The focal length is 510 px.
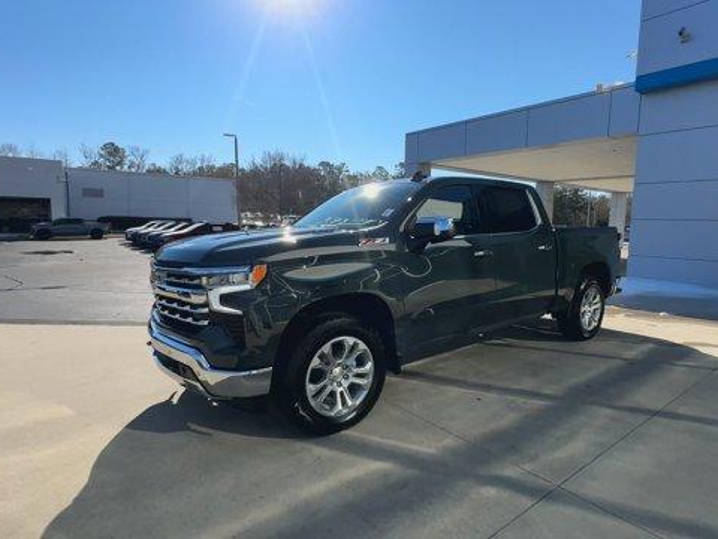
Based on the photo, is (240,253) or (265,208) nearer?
(240,253)

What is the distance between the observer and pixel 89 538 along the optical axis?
269 centimetres

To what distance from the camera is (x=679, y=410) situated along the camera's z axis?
4126 millimetres

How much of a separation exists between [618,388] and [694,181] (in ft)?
32.3

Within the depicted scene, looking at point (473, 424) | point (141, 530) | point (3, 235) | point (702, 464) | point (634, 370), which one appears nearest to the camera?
point (141, 530)

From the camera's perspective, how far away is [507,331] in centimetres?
686

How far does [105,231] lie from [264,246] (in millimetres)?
41549

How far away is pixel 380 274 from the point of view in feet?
12.9

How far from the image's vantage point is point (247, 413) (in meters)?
4.23

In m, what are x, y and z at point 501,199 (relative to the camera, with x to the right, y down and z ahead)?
(1.50, -0.73, 5.24)

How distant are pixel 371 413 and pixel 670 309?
7.43 m

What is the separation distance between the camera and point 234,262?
342 cm

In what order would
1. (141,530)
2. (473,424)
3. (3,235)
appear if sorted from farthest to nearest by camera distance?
(3,235), (473,424), (141,530)

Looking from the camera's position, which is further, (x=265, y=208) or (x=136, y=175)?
(x=265, y=208)

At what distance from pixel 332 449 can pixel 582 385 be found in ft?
8.55

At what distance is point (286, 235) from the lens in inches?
155

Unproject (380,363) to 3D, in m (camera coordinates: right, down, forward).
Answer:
(0.17, 0.74, 4.00)

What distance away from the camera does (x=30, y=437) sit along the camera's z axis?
3.87m

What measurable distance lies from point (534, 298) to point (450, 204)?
5.14 ft

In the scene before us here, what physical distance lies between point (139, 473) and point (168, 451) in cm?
31

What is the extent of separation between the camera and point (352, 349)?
386cm

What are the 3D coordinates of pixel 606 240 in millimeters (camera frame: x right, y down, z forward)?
(3238, -381, 6467)

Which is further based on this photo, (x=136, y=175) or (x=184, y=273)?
(x=136, y=175)
